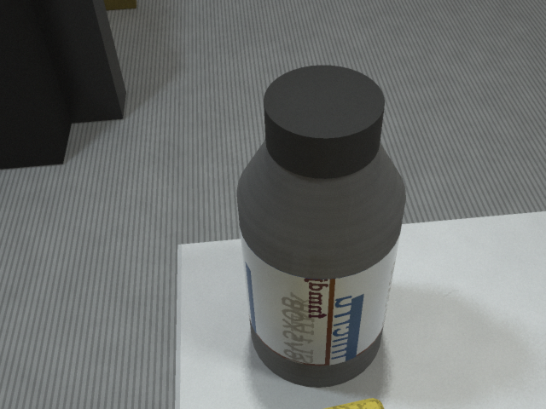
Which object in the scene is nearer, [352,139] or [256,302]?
[352,139]

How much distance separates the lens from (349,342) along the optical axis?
194 millimetres

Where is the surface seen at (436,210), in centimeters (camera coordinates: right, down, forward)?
(33.0, 1.3, 125.4)

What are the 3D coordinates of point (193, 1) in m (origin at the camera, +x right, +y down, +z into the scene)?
(-0.242, -0.616, 1.881)

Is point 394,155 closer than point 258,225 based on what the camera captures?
No

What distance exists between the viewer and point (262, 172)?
0.538ft

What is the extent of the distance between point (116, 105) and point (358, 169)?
1379 millimetres

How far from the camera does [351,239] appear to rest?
160 mm

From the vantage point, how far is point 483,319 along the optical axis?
0.229 meters

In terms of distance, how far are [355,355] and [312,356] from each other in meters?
0.015

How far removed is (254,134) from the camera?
143.9cm

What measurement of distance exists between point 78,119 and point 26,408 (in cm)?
72.4

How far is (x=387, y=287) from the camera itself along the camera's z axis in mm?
190

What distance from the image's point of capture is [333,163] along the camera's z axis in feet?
0.491

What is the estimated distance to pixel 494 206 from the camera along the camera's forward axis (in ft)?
4.126

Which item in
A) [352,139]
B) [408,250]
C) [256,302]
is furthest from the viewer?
[408,250]

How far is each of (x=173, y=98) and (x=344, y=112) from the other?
143.9 cm
